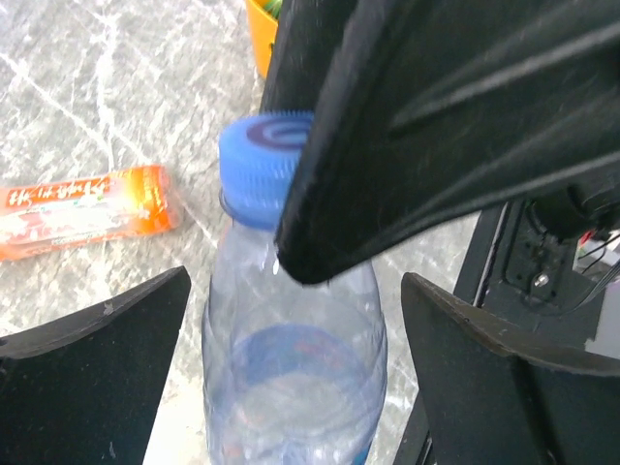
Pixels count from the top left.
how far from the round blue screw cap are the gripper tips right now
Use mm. Around 79 mm.
